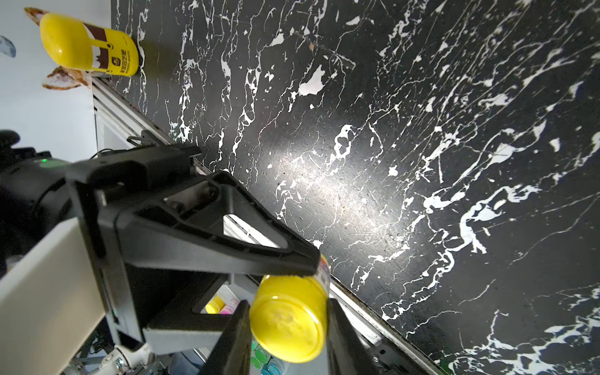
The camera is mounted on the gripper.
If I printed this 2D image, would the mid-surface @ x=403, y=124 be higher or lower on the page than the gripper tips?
higher
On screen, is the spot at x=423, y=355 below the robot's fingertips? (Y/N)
Y
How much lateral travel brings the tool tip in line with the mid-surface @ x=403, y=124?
right: 12.6 cm
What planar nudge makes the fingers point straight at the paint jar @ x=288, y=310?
left: 0.2 cm / up: 1.4 cm
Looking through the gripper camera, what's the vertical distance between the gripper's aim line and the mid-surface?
up: 4.4 cm
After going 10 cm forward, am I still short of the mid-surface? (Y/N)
Y
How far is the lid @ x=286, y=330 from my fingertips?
about 1.3 cm
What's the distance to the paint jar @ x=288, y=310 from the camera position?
about 8.0 cm
